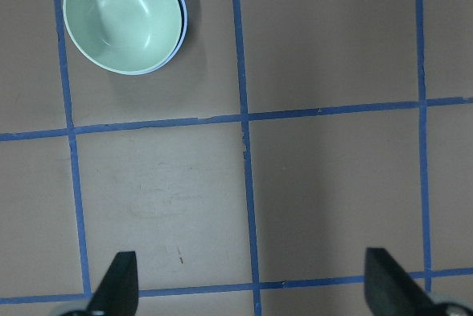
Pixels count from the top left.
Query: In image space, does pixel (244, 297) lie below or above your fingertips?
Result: Pixel (244, 297) appears below the fingertips in the photo.
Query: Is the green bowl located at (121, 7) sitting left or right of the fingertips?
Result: From what I can see, left.
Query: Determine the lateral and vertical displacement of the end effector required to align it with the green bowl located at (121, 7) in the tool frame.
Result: Move 143 millimetres left and 172 millimetres up.
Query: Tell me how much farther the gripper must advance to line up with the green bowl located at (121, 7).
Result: The green bowl located at (121, 7): 351 millimetres.
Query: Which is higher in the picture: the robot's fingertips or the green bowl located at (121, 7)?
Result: The green bowl located at (121, 7) is higher in the picture.
